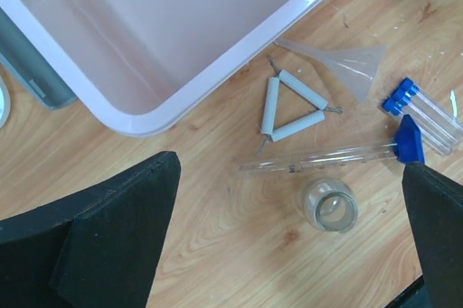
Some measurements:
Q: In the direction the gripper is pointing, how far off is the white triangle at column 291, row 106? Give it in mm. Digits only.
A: 169
